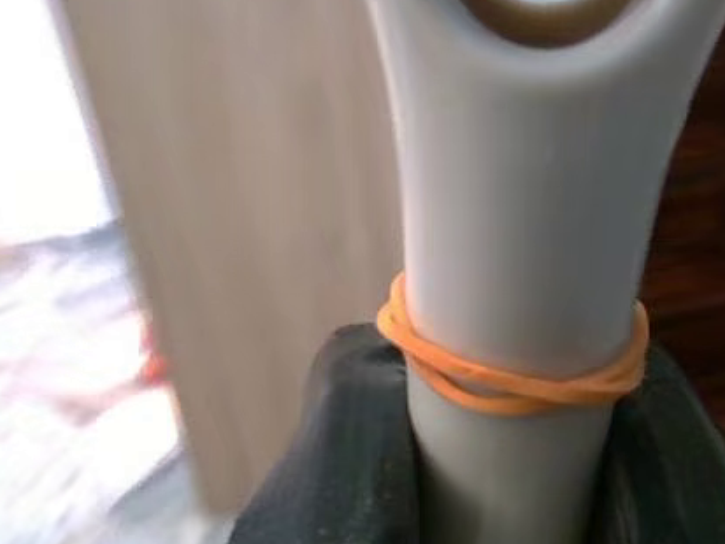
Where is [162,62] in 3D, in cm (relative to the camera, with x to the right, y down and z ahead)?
(-27.2, -28.7, 103.2)

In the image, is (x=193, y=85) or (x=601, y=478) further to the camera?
(x=193, y=85)

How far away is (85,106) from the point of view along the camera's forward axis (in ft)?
3.414

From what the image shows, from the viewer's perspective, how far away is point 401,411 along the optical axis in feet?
0.233

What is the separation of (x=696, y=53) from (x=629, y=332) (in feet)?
0.114

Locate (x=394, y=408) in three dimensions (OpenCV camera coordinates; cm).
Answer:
(0.3, 1.4, 7.1)

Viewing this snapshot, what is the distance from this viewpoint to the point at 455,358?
61mm

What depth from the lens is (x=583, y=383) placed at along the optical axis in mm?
60

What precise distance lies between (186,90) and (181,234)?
0.685 ft

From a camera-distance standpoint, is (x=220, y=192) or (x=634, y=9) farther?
(x=220, y=192)

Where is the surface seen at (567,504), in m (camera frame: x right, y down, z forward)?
(0.021, 0.024, 0.070)

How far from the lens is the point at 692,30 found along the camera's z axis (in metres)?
0.075

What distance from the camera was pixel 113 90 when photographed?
1037 mm

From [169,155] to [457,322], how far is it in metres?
1.061

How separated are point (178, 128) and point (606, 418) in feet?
3.457

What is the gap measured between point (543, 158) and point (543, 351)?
0.025 metres

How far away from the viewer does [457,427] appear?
2.51 inches

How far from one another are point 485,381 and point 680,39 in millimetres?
44

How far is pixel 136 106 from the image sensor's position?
1.046 meters

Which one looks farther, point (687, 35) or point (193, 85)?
point (193, 85)

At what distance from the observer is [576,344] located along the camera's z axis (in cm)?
6.0
